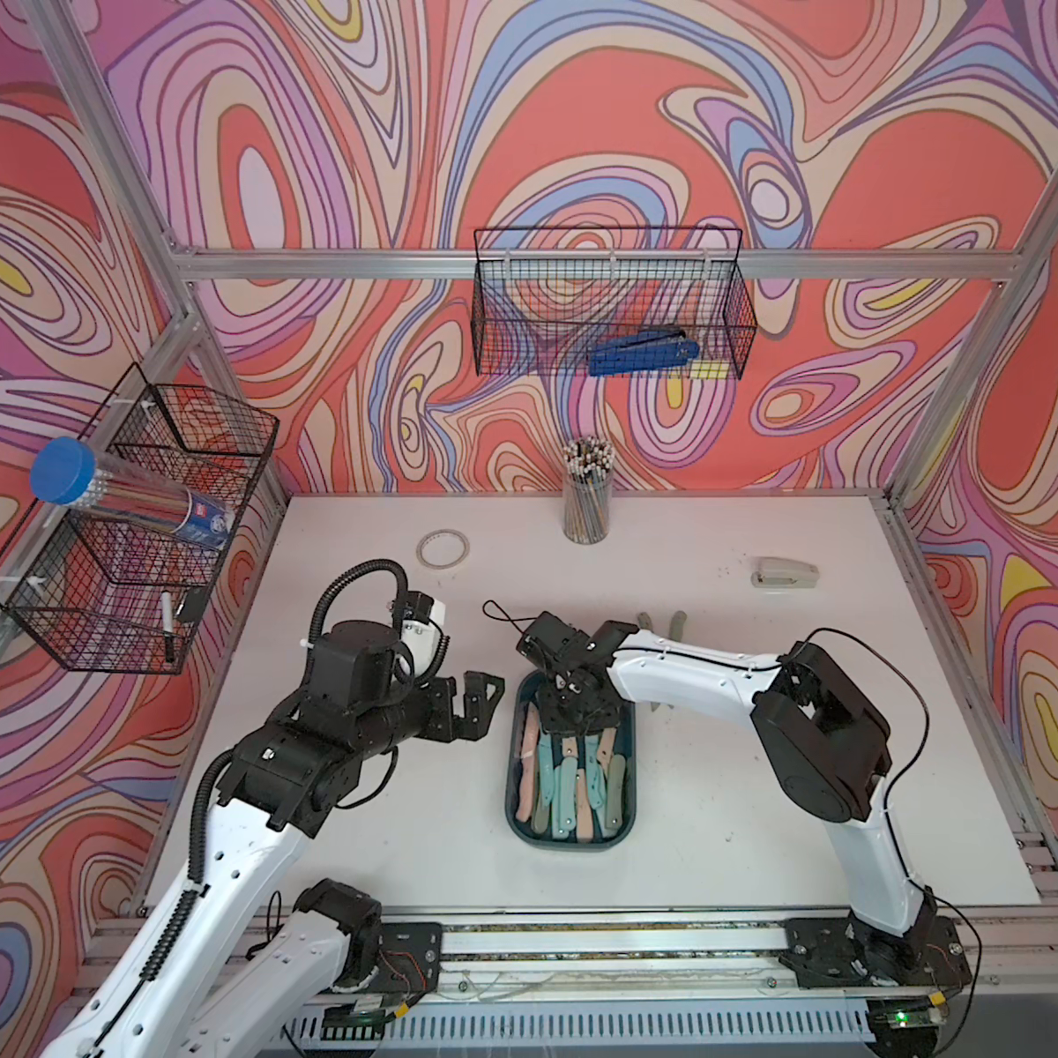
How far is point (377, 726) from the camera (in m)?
0.57
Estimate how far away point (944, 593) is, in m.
1.14
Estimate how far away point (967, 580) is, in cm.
106.7
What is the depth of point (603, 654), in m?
0.68
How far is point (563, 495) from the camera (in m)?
1.10
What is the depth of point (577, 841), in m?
0.83
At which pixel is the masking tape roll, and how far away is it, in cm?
(467, 548), 114.7 cm
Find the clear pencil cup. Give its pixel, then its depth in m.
(588, 464), 1.023 m
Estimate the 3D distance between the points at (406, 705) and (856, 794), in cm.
39.7
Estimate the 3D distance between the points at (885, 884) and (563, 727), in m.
0.38
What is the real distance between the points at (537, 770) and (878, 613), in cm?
61.6
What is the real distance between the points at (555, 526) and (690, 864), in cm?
59.2
